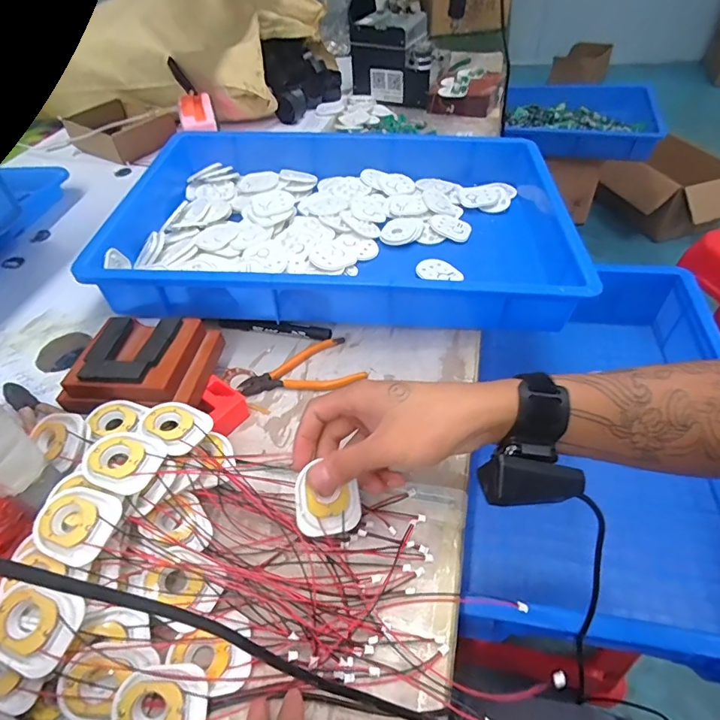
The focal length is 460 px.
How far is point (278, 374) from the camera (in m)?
0.49
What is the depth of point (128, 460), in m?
0.35
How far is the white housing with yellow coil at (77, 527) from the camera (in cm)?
33.1
